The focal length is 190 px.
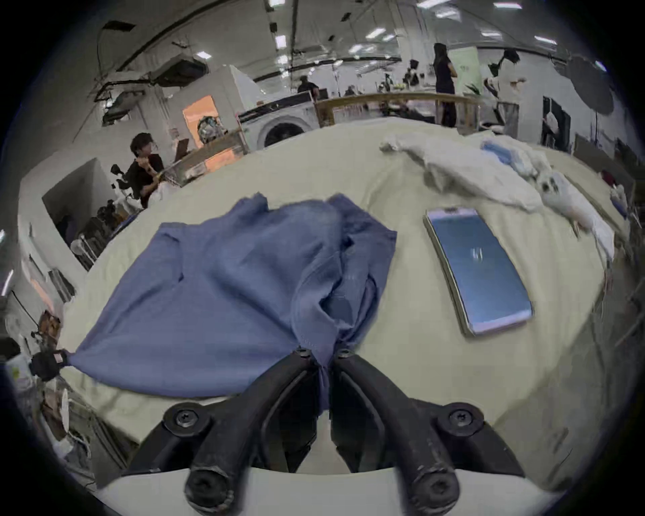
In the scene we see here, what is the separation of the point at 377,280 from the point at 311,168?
33.5 cm

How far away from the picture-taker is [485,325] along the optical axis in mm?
100

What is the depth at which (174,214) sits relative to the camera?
48.3 centimetres

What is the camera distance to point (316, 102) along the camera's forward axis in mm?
1159

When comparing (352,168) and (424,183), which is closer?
(424,183)

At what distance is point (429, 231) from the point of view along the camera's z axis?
0.594 ft

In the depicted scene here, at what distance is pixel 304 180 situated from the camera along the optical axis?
35.3 centimetres

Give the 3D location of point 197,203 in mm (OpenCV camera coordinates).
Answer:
(-367, -161, 471)

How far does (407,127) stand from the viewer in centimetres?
57.9

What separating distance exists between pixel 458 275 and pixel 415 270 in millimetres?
40

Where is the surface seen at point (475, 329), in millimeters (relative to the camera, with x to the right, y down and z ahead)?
(109, 51, 101)

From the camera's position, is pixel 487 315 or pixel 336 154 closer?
pixel 487 315

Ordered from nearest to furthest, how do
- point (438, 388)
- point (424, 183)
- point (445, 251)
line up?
point (438, 388) → point (445, 251) → point (424, 183)

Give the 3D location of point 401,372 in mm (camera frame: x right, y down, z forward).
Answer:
(55, 79, 110)

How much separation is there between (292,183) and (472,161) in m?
0.322

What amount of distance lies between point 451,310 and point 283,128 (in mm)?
1616

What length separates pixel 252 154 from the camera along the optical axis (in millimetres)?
802

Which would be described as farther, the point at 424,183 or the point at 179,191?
the point at 179,191

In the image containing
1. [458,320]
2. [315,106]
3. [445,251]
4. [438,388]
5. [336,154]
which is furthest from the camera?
[315,106]

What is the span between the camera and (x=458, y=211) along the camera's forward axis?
18.2 centimetres

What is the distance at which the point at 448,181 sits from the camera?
223mm

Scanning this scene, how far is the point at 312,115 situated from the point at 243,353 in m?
1.593

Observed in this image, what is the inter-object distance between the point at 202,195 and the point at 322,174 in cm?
41.7
